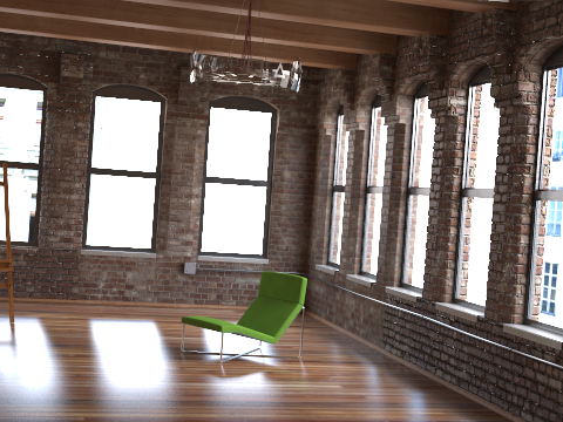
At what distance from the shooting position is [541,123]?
7.89 m

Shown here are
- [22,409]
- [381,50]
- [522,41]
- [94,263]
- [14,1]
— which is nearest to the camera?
[22,409]

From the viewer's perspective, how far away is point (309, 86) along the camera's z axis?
554 inches

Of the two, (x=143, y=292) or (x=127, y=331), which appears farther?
(x=143, y=292)

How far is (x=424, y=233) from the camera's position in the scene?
1026 centimetres

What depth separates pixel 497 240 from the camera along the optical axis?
8.14 metres

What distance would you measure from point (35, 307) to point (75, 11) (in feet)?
13.7

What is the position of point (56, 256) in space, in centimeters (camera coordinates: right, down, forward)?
(-283, 57, 1347)

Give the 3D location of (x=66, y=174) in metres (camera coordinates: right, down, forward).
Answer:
(-2.71, -0.47, 13.47)

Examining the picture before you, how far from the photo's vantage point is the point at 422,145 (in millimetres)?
10537

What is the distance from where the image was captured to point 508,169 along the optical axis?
8.04 meters

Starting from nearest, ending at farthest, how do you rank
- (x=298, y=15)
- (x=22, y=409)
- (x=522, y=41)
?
(x=22, y=409) < (x=522, y=41) < (x=298, y=15)

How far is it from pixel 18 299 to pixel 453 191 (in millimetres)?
6429

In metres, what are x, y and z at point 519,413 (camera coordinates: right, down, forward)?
(1.76, 1.50, 7.55)

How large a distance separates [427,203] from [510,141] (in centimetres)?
228

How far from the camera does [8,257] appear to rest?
11.4 m

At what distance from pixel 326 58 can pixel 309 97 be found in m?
1.92

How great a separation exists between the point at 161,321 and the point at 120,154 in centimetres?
268

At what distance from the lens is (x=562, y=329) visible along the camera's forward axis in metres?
7.33

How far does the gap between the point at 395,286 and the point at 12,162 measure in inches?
217

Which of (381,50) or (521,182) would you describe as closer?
(521,182)

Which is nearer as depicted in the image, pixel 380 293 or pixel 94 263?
pixel 380 293

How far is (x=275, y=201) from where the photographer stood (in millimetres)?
14116
